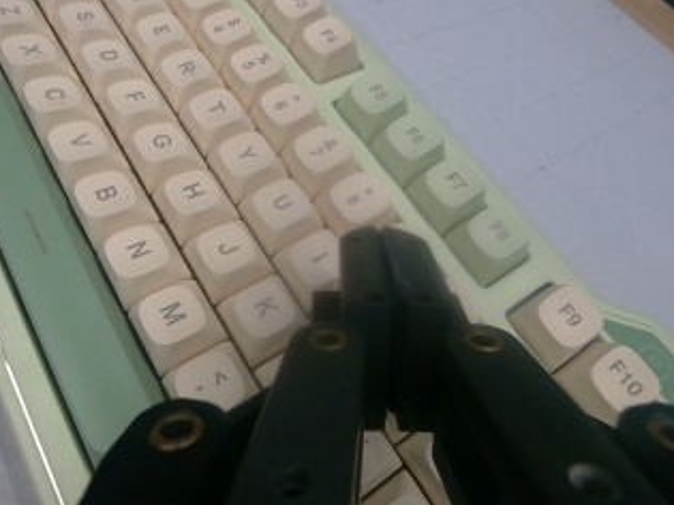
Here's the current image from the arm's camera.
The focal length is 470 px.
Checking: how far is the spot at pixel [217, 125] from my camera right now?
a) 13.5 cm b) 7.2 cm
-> a
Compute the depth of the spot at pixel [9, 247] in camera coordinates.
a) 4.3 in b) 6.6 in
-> a
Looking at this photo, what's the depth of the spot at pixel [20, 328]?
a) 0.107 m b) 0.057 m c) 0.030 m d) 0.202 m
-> a
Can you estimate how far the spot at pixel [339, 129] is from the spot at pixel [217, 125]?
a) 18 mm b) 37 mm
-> b
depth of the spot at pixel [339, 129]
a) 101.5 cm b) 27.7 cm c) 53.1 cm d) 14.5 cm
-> d
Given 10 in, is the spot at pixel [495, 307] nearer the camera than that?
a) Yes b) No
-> a
